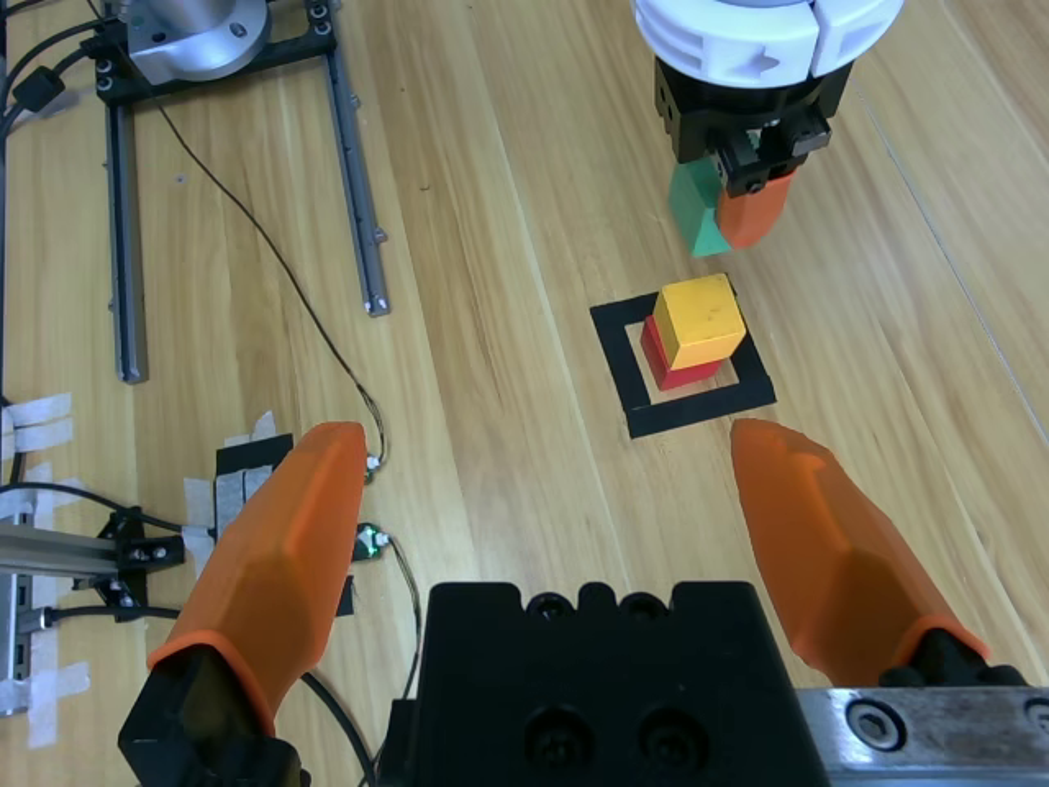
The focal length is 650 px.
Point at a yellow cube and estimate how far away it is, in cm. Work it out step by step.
Location: (697, 315)
Endpoints: (687, 281), (710, 361)
Size in pixels = √((710 - 687)² + (361 - 281)²) = 83 px
Real size ≈ 5.1 cm
Distance = focal length · real size / size in pixels = 650 · 5.1 / 83 = 39.9 cm
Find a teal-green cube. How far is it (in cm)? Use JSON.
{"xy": [694, 184], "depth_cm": 29.7}
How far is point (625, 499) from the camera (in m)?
0.421
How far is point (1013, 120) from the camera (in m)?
0.485
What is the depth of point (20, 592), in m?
0.427
